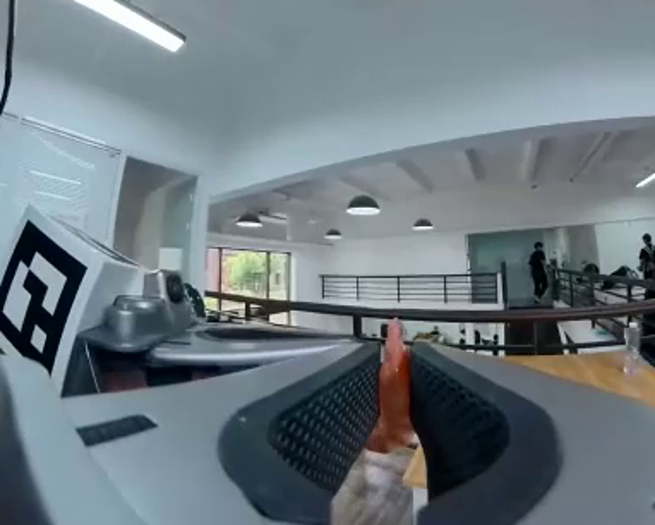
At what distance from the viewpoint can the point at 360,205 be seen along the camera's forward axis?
138.80 inches

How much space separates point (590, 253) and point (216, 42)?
7690 millimetres

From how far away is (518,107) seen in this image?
1.090 m

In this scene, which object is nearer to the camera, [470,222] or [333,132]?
[333,132]

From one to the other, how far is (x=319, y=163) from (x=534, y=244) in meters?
5.822

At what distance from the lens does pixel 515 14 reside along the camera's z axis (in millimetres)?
1013

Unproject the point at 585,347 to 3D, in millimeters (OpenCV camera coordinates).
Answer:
(1379, 550, 981)

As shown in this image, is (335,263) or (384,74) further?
(335,263)

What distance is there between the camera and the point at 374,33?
1.734 m

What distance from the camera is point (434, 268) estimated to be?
20.736ft

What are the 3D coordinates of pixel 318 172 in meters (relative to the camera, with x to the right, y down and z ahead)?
(-0.097, -0.743, 2.102)

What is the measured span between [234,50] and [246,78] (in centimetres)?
41.3

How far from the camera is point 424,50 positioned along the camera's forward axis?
147.0 centimetres

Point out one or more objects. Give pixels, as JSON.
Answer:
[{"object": "shrimp", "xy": [393, 398]}]

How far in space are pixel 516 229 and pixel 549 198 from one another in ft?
3.658

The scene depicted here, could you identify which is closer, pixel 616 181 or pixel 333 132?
pixel 333 132

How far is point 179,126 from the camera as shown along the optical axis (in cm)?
259.2

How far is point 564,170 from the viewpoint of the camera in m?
3.862
